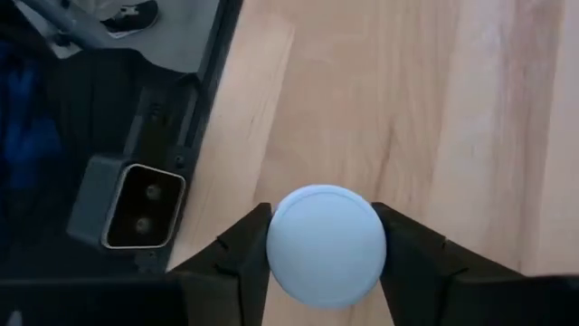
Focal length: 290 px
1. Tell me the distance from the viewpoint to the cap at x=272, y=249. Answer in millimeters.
I'd estimate 87mm.
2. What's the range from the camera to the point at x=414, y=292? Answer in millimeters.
About 72mm from the camera.
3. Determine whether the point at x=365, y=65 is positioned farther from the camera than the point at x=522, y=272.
Yes
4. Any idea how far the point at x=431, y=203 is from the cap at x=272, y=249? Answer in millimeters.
They're about 87mm apart.
